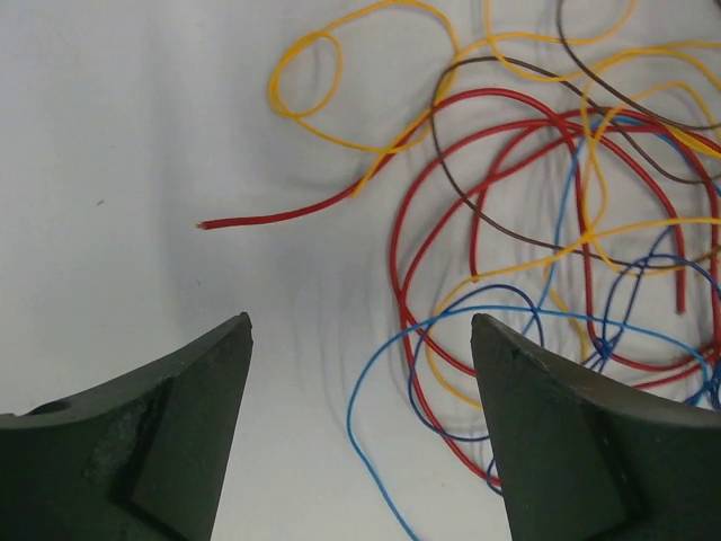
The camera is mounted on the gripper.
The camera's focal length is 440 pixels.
> How far would I have to move to get from the surface at 260,519 to the surface at 99,205 in a straight line, in centimetres?
Around 16.9 centimetres.
> Depth reading at the surface at 516,215, in centimetres?
Around 21.5 centimetres.
> distance camera the surface at 99,205
Answer in centimetres.
Around 19.5 centimetres.
> What is the depth value of the surface at 500,375, in centimetres?
Around 11.8 centimetres.
> Quick check: how far is the surface at 700,187 from the surface at 234,96, in centimetres?
Around 23.4 centimetres.
> Could you estimate how far the surface at 700,187 is from the camera, in centimetres?
Around 22.3 centimetres.
> Estimate depth: the surface at 260,519. Answer in centimetres.
Around 21.9 centimetres.
